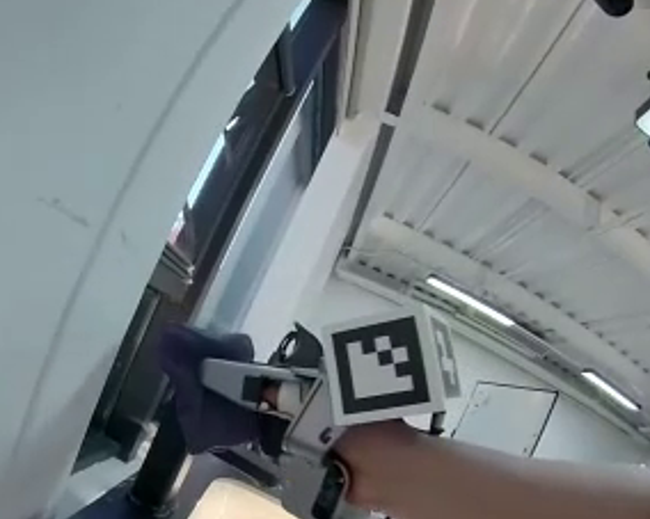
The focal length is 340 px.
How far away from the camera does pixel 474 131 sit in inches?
97.54

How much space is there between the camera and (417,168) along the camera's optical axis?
316.7 cm

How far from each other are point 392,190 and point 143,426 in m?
3.222

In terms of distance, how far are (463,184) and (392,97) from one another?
107.8cm

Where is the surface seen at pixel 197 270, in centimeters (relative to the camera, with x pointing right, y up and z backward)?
(-41.6, -2.5, -111.4)

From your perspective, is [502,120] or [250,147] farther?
[502,120]

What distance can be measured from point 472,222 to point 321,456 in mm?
3647

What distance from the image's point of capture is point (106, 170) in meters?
0.214

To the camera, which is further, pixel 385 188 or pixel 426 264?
pixel 426 264

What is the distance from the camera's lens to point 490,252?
12.500 feet

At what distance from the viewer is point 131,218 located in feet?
0.845

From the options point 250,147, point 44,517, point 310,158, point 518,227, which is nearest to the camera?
point 44,517

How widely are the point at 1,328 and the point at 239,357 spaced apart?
189mm

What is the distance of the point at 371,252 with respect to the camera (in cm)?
490.1

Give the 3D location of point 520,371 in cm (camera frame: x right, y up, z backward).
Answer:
(294.7, -145.9, -485.2)

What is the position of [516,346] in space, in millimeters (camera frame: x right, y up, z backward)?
(2743, -1071, -4759)

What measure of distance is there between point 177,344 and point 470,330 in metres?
5.210

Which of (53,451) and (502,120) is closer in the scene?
(53,451)

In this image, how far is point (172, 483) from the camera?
308 mm

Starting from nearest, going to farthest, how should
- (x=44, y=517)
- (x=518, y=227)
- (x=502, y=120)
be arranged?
(x=44, y=517) → (x=502, y=120) → (x=518, y=227)

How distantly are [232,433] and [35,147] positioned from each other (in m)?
0.249

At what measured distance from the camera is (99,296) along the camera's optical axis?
23.9 cm

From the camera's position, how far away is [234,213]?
118.5 cm
